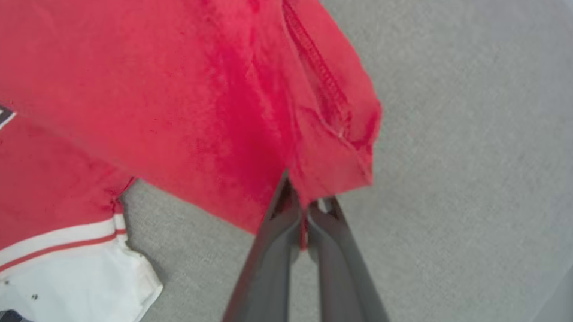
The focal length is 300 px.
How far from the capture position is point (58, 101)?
18.4cm

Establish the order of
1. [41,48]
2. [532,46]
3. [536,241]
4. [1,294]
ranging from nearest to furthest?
[41,48] → [1,294] → [532,46] → [536,241]

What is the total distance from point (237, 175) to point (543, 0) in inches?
12.45

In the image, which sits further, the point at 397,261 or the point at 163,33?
the point at 397,261

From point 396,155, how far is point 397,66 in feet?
0.225

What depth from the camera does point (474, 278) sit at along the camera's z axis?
0.859 ft

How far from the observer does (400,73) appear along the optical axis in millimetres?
220

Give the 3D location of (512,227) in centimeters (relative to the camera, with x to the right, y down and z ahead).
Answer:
(21.2, 6.2, 26.2)

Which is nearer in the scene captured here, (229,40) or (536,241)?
(229,40)

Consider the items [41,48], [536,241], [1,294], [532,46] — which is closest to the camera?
[41,48]

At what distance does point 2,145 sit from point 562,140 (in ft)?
1.494

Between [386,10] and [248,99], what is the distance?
4.88 inches

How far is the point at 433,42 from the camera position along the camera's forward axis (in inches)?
8.81

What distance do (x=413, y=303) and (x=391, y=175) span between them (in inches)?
4.77

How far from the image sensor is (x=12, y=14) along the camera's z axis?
0.573ft

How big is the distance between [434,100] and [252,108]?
0.475 feet

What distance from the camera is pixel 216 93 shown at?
0.197 m

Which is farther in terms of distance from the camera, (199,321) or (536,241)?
(536,241)

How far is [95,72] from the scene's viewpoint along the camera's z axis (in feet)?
0.605

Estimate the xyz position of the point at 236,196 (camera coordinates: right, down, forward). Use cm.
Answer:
(-3.6, 2.5, 21.1)

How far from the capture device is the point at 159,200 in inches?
8.15

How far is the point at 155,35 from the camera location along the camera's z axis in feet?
0.616

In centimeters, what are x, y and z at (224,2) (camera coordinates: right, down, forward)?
(-4.0, -10.4, 19.1)
